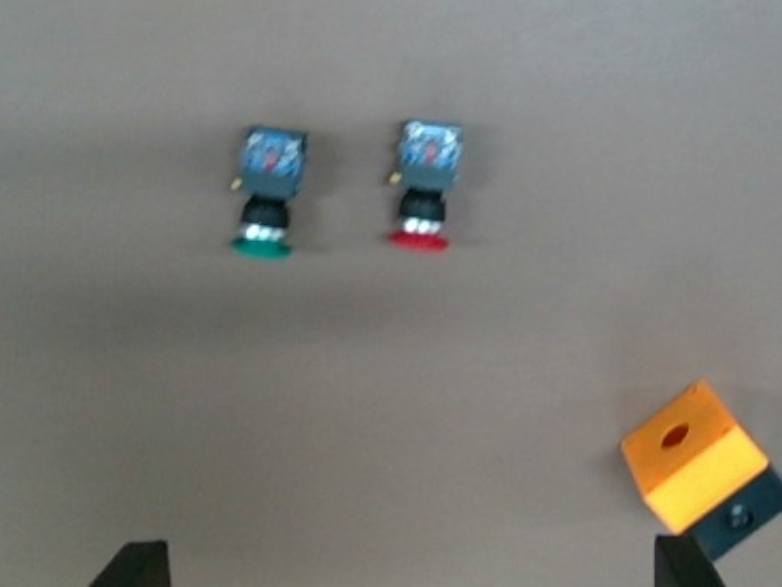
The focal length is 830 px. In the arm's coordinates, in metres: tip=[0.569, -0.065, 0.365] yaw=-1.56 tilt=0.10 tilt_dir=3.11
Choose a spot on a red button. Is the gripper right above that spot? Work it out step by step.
Red button: pixel (421, 188)
Where the gripper would land: (447, 219)
Gap right in the image ≈ -0.015 m
Gap up in the image ≈ 0.023 m
Image right, in the arm's axes = (cos(yaw), sin(yaw)) = (cos(-1.56), sin(-1.56)) = (0.011, -1.000)
Image up, in the arm's axes = (-sin(yaw), cos(yaw)) = (1.000, 0.011)
Move = gap right * image right + gap up * image up = -0.015 * (0.011, -1.000) + 0.023 * (1.000, 0.011) = (0.023, 0.015) m
Target = tip + move = (0.569, -0.065) + (0.023, 0.015) = (0.592, -0.050) m
Length of the move = sqrt(0.023^2 + 0.015^2) = 0.027 m
Lined up (within 0.02 m)? 0.027 >= 0.02, so no
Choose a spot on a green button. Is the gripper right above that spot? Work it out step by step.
Green button: pixel (266, 192)
Where the gripper would land: (447, 219)
Gap right in the image ≈ -0.109 m
Gap up in the image ≈ 0.023 m
Image right, in the arm's axes = (cos(yaw), sin(yaw)) = (cos(-1.56), sin(-1.56)) = (0.011, -1.000)
Image up, in the arm's axes = (-sin(yaw), cos(yaw)) = (1.000, 0.011)
Move = gap right * image right + gap up * image up = -0.109 * (0.011, -1.000) + 0.023 * (1.000, 0.011) = (0.022, 0.109) m
Target = tip + move = (0.569, -0.065) + (0.022, 0.109) = (0.591, 0.044) m
Length of the move = sqrt(0.022^2 + 0.109^2) = 0.111 m
Lined up (within 0.02 m)? 0.111 >= 0.02, so no
